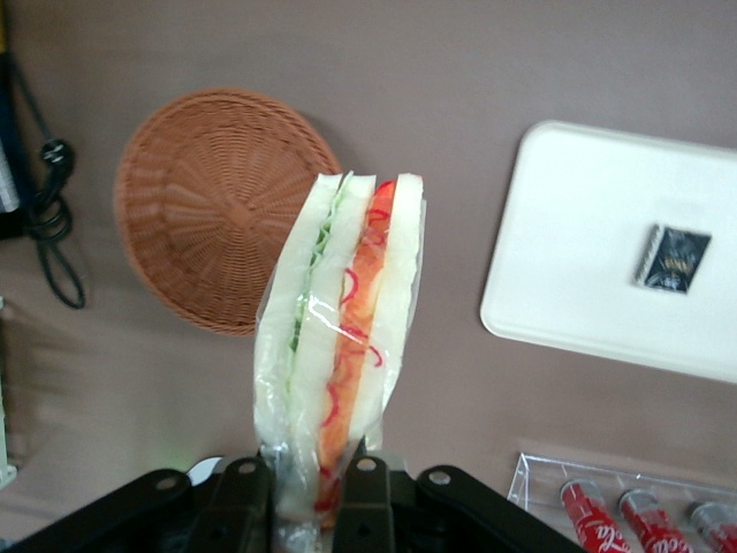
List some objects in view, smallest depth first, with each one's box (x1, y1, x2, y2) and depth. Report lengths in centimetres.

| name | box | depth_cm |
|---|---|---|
| white tray | [480, 121, 737, 382] | 53.5 |
| red soda can | [561, 479, 631, 553] | 54.9 |
| brown wicker basket | [115, 89, 341, 335] | 57.0 |
| red soda can | [620, 490, 693, 553] | 59.9 |
| black coiled cord | [12, 60, 86, 309] | 60.0 |
| white tray | [508, 453, 737, 553] | 64.3 |

